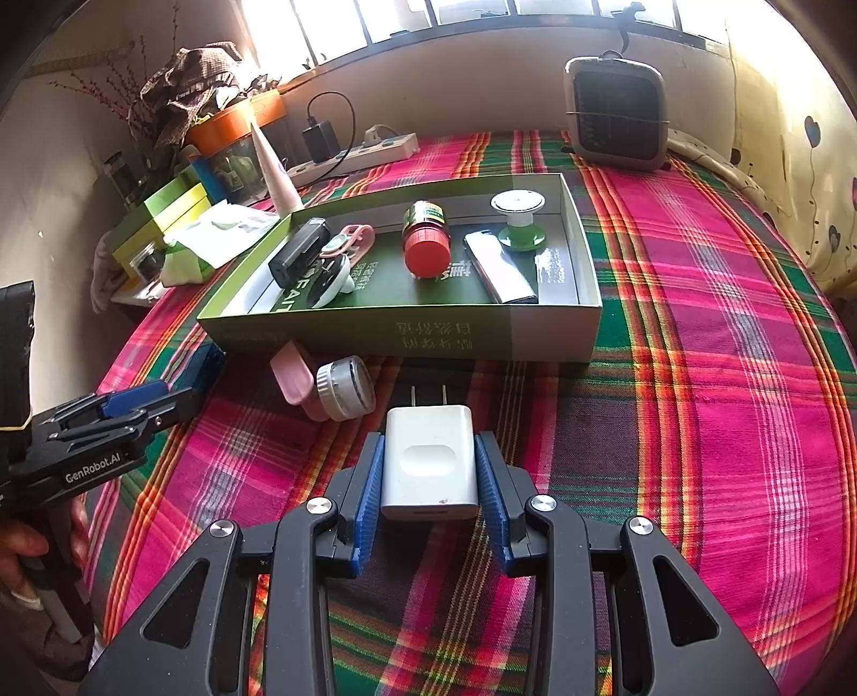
The green box at (248,315) is the destination. Which way should the small heater be pushed: left or right?
left
When the small heater is moved to the white charger plug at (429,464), is the motion up or down in the image?
down
Robot gripper fingers open to 5.3 centimeters: is the white charger plug too wide to fit between them? Return a boolean.
false
Direction in the image for moving the green box at (248,315) to the small heater? Answer up or down.
up
Tell me: is the white charger plug closer to or farther from the camera than the green box at (248,315)?
closer
The small heater is fixed in place; which horizontal direction should the white charger plug be shifted to reach it?
right
